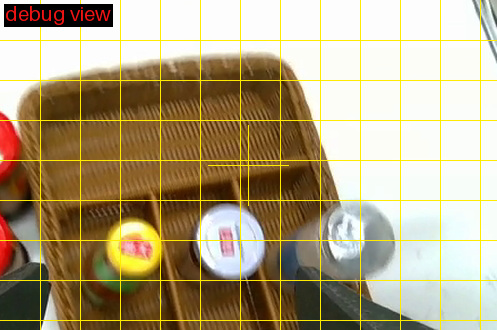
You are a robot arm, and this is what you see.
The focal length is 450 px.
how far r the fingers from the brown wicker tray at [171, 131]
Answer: The gap is 36.8 cm.
